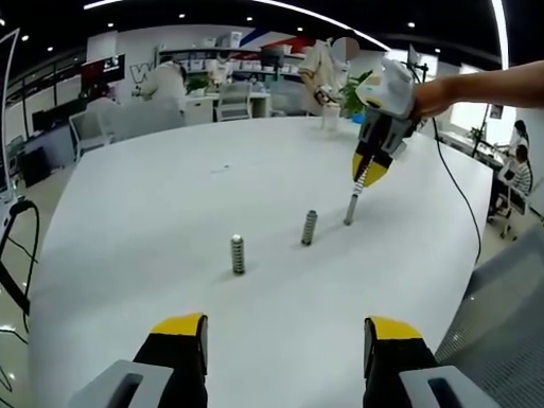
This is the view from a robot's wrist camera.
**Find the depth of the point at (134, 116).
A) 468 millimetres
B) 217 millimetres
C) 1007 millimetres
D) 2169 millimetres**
C) 1007 millimetres

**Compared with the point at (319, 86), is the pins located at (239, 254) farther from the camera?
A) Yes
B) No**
B) No

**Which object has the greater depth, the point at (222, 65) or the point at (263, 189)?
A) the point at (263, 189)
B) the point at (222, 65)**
B) the point at (222, 65)

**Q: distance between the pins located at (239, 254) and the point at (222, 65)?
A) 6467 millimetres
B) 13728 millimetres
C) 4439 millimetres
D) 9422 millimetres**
C) 4439 millimetres

